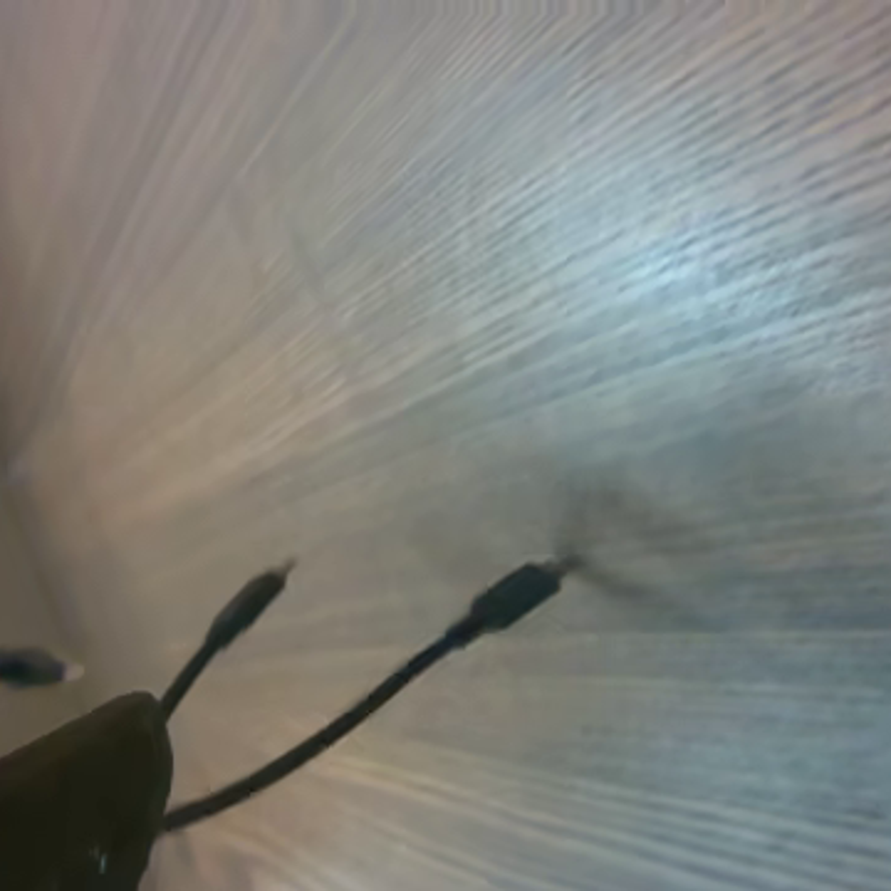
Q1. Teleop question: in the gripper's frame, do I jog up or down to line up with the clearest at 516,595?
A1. Down

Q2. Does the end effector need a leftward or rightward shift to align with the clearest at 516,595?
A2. Left

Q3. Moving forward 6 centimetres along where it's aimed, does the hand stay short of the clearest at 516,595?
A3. Yes

